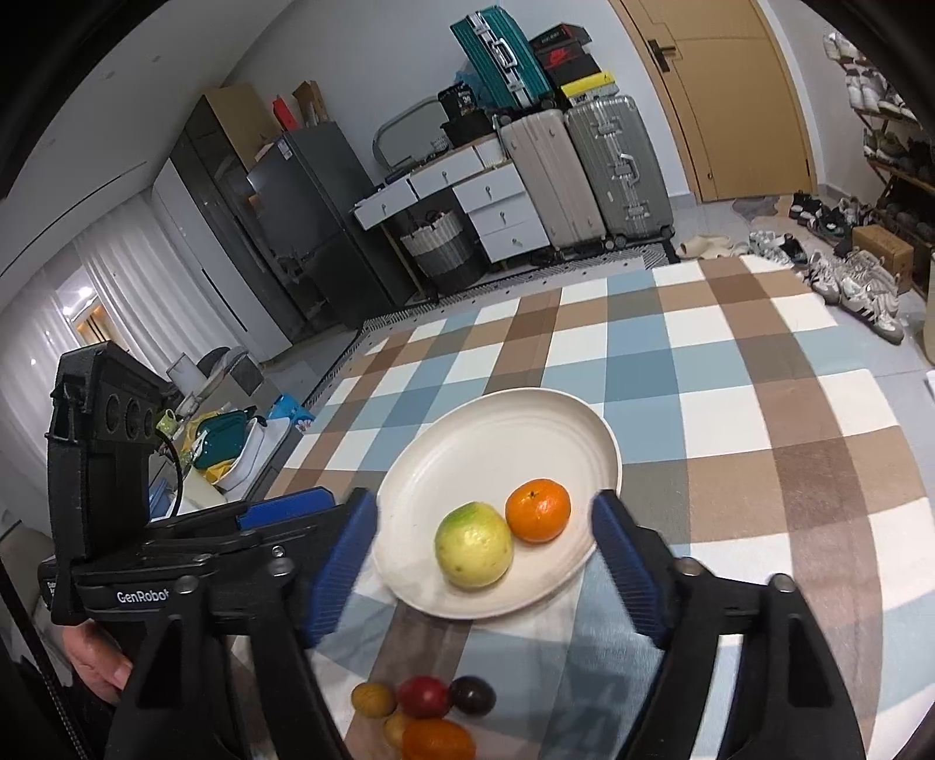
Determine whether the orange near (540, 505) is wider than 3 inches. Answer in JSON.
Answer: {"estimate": false}
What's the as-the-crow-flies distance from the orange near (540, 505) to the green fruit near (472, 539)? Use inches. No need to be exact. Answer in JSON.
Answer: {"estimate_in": 2}
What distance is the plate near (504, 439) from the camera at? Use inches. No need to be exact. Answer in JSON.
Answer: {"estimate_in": 12}
